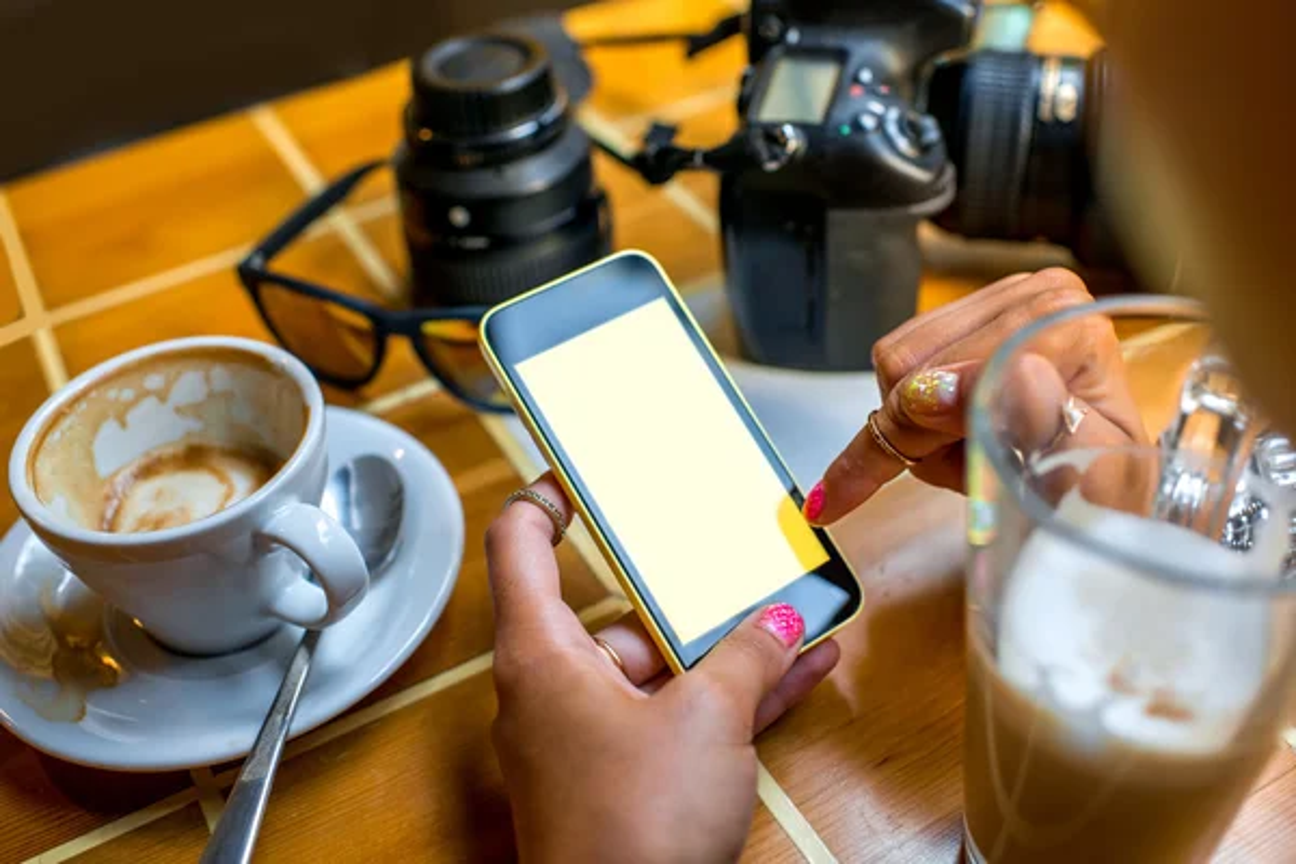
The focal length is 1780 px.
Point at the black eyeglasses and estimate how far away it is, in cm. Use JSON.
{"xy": [361, 322], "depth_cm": 62.3}
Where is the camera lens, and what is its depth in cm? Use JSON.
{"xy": [493, 173], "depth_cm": 61.9}
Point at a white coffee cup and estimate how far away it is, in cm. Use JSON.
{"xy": [191, 493], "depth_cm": 54.2}
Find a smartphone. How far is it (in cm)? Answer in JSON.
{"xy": [662, 459], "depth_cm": 52.4}
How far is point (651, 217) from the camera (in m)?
0.709
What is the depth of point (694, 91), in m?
0.777
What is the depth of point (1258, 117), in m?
0.363
